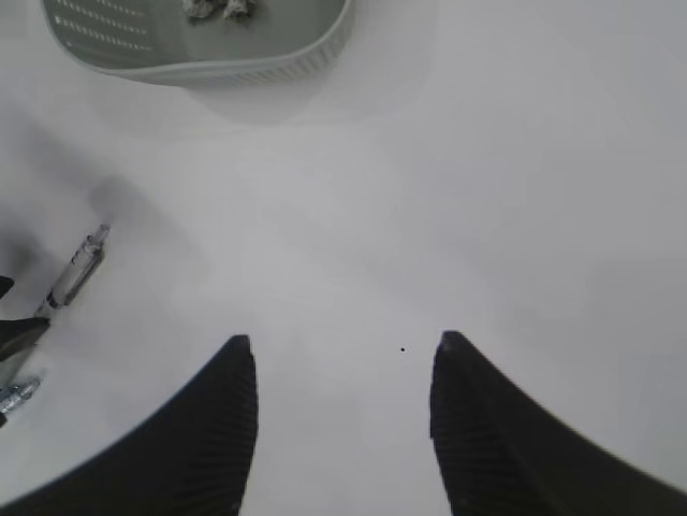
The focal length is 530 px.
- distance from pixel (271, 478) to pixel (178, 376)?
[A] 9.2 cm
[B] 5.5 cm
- A
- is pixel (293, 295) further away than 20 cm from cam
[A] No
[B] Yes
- B
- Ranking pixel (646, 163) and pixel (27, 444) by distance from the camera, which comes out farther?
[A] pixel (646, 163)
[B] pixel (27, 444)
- B
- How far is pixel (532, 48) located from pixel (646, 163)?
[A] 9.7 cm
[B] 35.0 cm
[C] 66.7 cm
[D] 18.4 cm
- A
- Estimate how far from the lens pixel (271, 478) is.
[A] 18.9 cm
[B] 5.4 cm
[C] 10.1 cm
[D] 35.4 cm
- D
